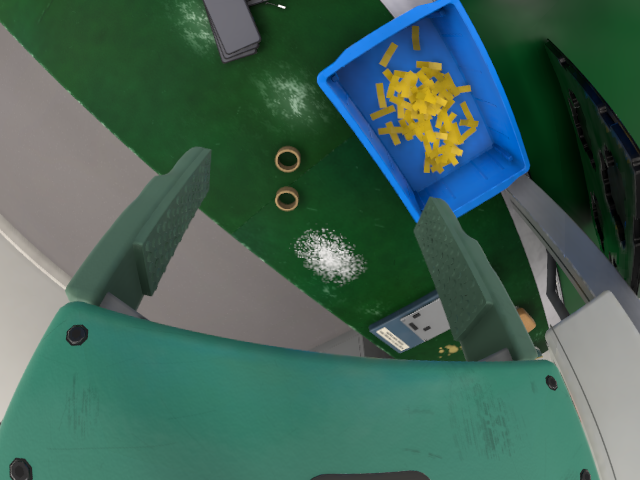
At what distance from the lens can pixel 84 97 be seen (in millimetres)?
307

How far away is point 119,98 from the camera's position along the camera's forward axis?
1.035ft

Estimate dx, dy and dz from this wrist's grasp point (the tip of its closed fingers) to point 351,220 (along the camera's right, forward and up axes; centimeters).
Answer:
(4.4, 29.2, 0.5)

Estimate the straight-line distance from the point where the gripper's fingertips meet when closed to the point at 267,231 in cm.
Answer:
31.1

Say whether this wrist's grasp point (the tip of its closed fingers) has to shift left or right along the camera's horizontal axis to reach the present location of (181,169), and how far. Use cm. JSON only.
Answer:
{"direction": "left", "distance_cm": 5.3}

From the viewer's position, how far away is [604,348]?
0.15m

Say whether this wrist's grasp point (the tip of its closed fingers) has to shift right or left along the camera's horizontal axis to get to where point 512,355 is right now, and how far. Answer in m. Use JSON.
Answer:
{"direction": "right", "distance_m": 0.057}

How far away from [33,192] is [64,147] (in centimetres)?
43.7

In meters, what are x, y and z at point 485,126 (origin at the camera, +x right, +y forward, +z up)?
(0.213, 0.344, 0.146)

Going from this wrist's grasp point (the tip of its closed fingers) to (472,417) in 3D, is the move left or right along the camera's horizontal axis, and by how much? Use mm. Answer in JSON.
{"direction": "right", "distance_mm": 26}

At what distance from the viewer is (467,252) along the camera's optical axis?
11.2cm

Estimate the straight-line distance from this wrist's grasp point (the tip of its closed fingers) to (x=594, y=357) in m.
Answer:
0.23

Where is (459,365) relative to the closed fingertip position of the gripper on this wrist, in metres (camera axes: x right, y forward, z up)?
(0.027, -0.091, -0.047)

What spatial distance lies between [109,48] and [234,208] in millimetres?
282

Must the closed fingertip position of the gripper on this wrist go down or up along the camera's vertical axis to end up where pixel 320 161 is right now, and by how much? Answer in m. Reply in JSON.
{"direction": "up", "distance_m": 0.075}

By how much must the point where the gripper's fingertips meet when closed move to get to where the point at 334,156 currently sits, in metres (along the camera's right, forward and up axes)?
(0.018, 0.233, 0.081)

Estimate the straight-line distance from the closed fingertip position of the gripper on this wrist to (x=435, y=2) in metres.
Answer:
0.23

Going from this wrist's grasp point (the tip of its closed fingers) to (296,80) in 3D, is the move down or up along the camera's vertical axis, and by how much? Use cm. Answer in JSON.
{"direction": "up", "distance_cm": 15.7}

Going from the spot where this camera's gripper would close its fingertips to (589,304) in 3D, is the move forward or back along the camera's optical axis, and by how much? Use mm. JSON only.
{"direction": "forward", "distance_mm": 34}

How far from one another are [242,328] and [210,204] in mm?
1535
